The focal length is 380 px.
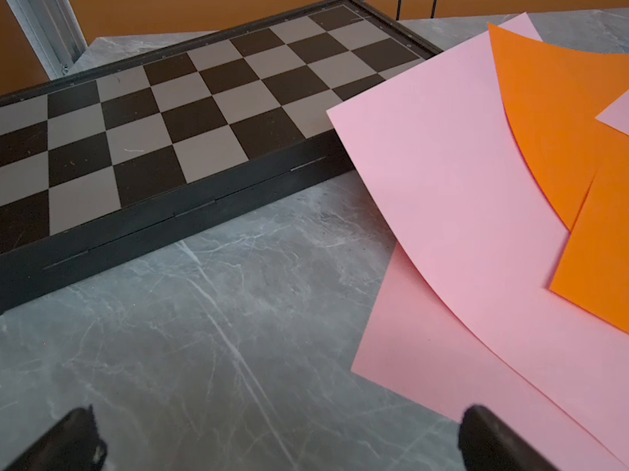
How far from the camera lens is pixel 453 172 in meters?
0.228

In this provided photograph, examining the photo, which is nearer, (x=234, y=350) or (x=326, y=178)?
(x=234, y=350)

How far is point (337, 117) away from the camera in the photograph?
0.622 ft

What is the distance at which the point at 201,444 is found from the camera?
157 mm

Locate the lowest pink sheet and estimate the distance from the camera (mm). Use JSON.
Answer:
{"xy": [444, 349], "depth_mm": 181}

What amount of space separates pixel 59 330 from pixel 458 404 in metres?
0.191

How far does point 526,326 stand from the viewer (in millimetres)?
187

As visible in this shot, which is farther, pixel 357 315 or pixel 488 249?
pixel 488 249

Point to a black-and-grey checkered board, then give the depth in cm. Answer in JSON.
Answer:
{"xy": [172, 131], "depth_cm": 22.1}

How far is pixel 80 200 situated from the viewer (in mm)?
188

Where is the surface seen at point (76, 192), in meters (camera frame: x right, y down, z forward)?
(-0.127, -0.022, 0.192)

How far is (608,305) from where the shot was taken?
7.58 inches

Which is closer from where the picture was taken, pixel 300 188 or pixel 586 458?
pixel 586 458

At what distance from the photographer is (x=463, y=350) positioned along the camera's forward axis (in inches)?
7.09

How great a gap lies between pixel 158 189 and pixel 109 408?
9.8 cm

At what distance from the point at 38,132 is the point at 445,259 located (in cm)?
25.4

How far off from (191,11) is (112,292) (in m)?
0.321

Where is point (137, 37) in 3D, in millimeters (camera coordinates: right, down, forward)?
(-195, -204, 390)

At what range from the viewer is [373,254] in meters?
0.212
